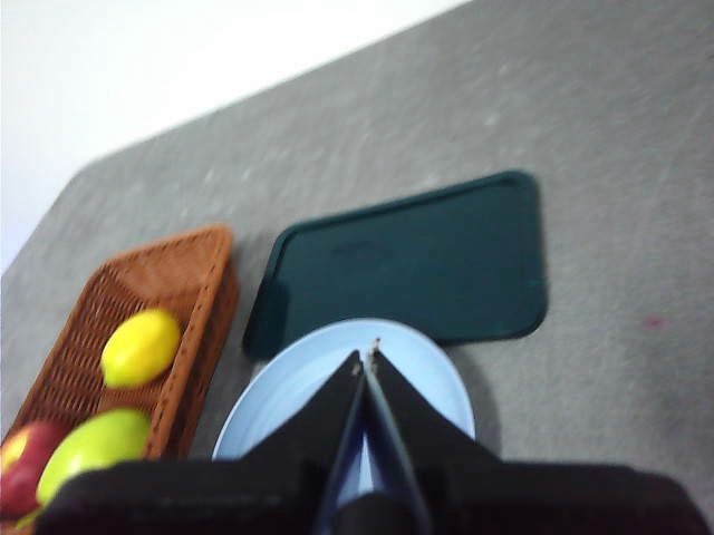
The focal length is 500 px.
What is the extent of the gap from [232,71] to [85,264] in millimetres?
366

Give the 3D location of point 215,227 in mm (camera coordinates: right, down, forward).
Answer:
(-145, -37, 486)

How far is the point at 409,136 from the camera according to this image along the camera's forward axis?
54.2 centimetres

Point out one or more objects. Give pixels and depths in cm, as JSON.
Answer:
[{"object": "flat black tray", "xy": [418, 261], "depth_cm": 41.9}]

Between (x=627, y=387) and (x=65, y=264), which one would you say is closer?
(x=627, y=387)

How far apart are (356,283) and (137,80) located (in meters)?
0.621

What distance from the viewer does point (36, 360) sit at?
0.628 meters

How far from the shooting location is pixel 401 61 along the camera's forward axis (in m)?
0.651

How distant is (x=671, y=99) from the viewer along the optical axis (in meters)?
0.407

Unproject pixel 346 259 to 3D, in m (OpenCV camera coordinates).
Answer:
(-0.018, -0.006, 0.462)

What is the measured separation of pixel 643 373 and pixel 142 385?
423mm

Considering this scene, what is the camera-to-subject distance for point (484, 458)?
0.079m

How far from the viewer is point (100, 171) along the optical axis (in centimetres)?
92.8

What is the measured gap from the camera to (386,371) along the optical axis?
115 millimetres

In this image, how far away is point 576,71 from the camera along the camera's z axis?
0.481 m

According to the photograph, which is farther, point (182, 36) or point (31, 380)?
point (182, 36)

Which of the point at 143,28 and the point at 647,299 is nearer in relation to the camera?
the point at 647,299

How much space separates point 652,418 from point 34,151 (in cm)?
109.6
